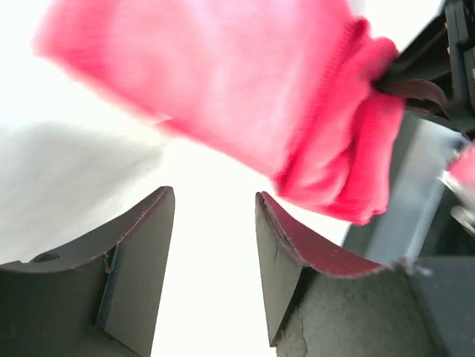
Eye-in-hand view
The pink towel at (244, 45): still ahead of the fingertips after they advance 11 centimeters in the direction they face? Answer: No.
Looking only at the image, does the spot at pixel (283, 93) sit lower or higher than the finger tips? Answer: Higher.
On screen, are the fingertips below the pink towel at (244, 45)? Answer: Yes.
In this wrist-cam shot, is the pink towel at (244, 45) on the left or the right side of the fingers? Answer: Right.
